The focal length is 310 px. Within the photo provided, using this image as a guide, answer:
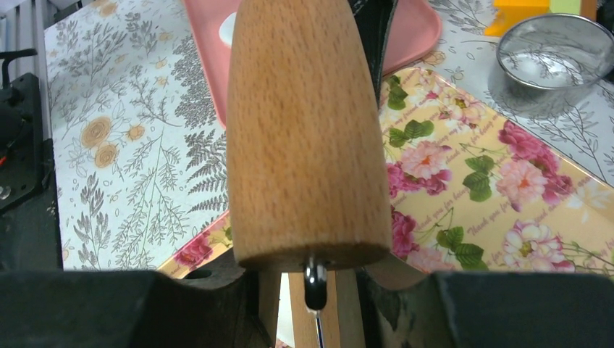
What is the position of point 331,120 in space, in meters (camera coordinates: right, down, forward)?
(0.005, -0.012, 0.067)

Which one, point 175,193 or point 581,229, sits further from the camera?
point 175,193

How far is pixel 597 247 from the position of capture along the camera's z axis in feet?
0.627

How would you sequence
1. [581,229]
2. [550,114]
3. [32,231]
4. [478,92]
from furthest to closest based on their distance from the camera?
[32,231] → [478,92] → [550,114] → [581,229]

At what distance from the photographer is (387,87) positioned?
26.7 cm

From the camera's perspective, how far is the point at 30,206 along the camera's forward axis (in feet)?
1.053

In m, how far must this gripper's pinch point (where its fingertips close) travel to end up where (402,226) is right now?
0.098

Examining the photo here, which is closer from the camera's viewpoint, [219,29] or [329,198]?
[329,198]

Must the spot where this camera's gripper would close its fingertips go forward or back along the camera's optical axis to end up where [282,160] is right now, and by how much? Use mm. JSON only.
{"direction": "back", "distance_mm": 84}

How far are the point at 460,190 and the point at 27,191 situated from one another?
1.354ft

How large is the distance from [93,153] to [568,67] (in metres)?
0.449

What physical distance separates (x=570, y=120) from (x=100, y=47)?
1.712 ft

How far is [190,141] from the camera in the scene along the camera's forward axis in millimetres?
306

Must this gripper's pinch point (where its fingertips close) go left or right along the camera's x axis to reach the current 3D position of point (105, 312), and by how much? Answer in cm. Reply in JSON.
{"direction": "left", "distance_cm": 2.0}

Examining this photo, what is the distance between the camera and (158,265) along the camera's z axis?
0.260m

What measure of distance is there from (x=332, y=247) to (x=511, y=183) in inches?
8.16

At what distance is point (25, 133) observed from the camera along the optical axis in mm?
355

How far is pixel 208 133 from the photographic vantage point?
305 millimetres

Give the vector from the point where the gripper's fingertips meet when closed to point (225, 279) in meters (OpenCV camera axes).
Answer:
(-0.018, 0.004, -0.080)

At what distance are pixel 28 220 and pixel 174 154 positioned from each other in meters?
0.166

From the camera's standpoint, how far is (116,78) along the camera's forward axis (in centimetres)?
37.6

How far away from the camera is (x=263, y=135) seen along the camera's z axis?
6.7cm

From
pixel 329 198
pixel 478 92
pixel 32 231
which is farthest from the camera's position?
pixel 32 231

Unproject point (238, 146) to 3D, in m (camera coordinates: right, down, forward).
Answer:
(-0.016, -0.007, 0.070)

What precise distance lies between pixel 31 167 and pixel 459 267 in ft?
1.390

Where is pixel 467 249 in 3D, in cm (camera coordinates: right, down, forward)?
(10.4, 4.7, 20.5)

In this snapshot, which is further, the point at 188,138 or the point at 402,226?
the point at 188,138
